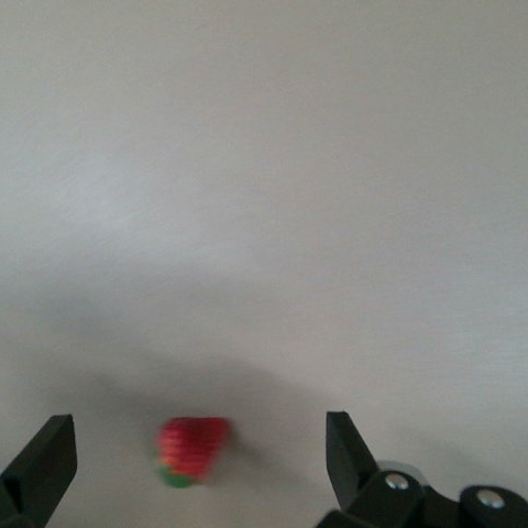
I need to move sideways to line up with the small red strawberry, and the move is 0.8cm left.
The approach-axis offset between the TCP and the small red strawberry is 3.5cm.
